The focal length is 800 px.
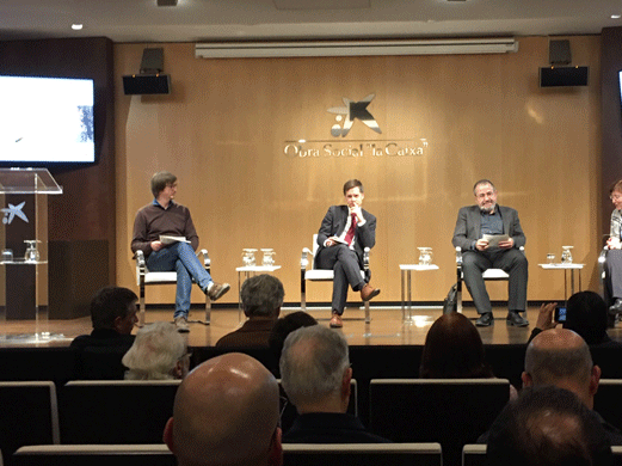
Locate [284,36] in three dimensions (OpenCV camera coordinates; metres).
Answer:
(-0.27, -2.08, 8.45)

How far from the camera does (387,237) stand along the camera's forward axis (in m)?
8.55

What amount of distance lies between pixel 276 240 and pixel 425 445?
7.19 m

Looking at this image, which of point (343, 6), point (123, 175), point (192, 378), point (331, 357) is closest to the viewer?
point (192, 378)

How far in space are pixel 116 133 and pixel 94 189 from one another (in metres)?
0.70

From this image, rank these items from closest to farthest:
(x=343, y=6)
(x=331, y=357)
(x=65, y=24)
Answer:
(x=331, y=357)
(x=343, y=6)
(x=65, y=24)

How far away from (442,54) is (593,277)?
285 cm

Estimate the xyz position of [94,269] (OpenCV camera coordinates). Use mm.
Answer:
(-2174, 366, 8215)

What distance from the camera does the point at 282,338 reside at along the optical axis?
3.39 meters

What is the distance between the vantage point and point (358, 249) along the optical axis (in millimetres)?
7048

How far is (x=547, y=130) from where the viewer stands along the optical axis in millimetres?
8315

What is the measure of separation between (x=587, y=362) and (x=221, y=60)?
23.5ft

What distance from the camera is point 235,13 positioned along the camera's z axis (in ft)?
20.4

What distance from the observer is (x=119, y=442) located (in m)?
2.58

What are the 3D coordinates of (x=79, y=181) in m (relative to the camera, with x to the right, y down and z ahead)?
(-2.39, -0.54, 8.41)

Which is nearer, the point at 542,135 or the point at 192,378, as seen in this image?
the point at 192,378

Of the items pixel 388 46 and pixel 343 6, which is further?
pixel 388 46

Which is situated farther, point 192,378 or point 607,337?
point 607,337

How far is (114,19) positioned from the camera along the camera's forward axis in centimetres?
644

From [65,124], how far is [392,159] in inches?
133

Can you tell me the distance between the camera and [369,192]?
857cm

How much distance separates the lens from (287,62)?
340 inches

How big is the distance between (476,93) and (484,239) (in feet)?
7.68
